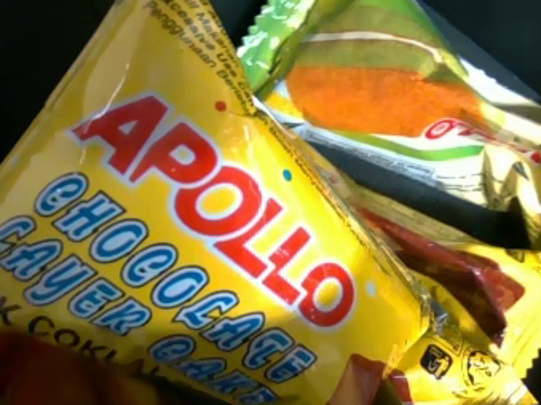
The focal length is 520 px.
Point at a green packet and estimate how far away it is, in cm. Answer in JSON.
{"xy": [361, 80], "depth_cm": 12.0}
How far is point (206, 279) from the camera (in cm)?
6.3
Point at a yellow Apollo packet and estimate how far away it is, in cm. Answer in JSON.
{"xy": [155, 243], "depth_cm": 6.0}
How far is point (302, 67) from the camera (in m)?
0.124
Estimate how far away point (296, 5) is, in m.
0.131
